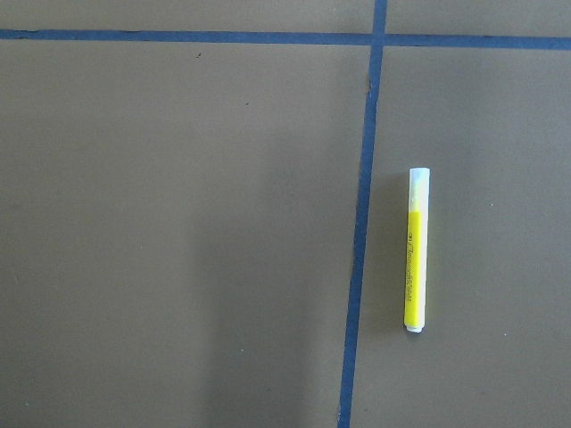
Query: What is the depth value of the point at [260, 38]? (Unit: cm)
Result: approx. 37.0cm
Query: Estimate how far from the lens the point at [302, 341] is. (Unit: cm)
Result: approx. 35.7cm
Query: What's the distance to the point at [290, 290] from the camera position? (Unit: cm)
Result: approx. 36.0cm
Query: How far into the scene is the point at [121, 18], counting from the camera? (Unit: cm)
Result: approx. 39.1cm
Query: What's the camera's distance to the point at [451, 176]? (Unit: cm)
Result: approx. 34.2cm
